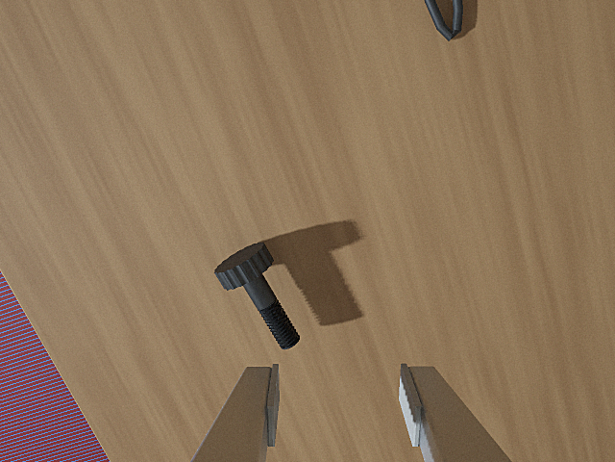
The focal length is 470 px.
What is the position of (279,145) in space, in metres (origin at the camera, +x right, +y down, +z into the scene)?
(-0.012, -0.035, 0.194)

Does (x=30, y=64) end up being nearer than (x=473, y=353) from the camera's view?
Yes

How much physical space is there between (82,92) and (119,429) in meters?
0.16

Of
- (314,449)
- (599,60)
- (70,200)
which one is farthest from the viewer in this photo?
(314,449)

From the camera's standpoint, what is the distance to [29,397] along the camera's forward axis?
1351 millimetres

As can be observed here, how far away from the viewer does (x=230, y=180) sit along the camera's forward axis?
0.652 ft

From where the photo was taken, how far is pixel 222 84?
0.19 m

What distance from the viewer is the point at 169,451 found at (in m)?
0.24

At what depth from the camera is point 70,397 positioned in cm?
134.7

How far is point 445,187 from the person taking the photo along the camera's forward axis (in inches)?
7.76

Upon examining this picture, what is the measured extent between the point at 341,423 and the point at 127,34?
199 millimetres

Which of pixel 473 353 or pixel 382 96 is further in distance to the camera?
pixel 473 353

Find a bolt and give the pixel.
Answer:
[258,290]

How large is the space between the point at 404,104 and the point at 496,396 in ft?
0.47

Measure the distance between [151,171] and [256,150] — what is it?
4.6 centimetres

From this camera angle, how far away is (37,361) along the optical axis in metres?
1.31

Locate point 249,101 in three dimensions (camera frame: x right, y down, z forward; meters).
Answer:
(-0.023, -0.052, 0.189)

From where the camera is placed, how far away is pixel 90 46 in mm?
185
